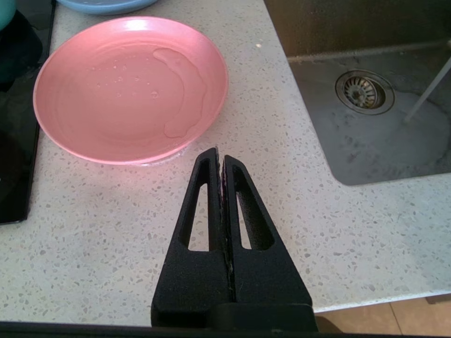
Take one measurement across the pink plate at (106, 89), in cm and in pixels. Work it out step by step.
True size ≈ 19.0 cm
Endpoints: (34, 88), (227, 92)
Size in pixels = √((227 - 34)² + (92 - 88)²) = 193 px
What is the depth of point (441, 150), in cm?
55.3
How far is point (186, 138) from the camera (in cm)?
28.8
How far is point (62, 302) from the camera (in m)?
0.258
